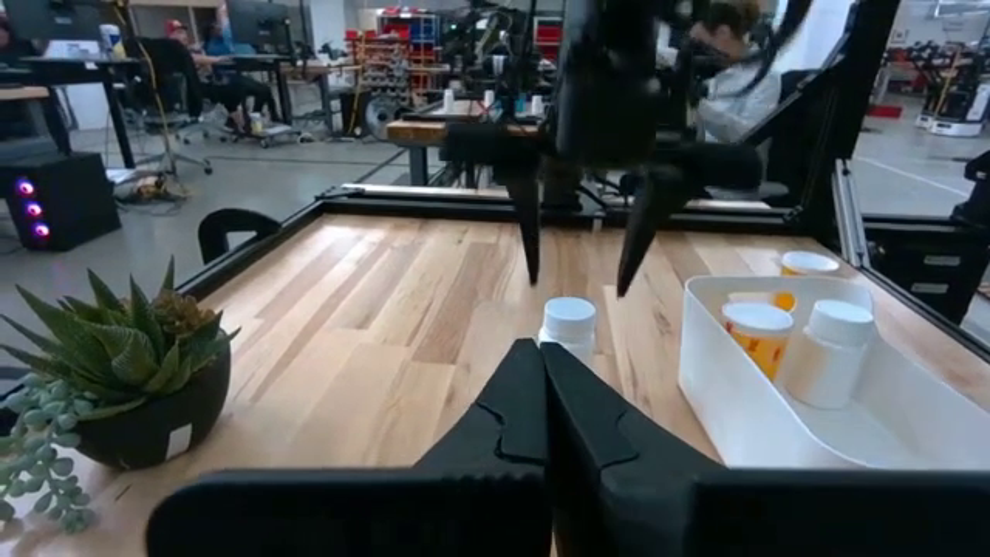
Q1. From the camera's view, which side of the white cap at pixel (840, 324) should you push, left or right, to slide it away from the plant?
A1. Left

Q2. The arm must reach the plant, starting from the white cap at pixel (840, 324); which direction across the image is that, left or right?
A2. Left

